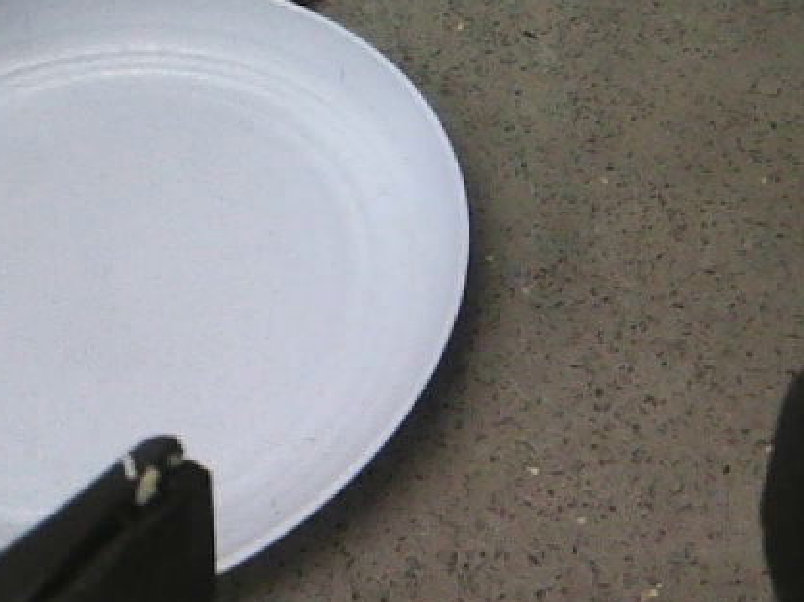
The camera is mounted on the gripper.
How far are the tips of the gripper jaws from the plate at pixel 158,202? Approximately 228 mm.
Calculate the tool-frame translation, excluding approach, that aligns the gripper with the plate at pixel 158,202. Left 105 mm and down 29 mm.
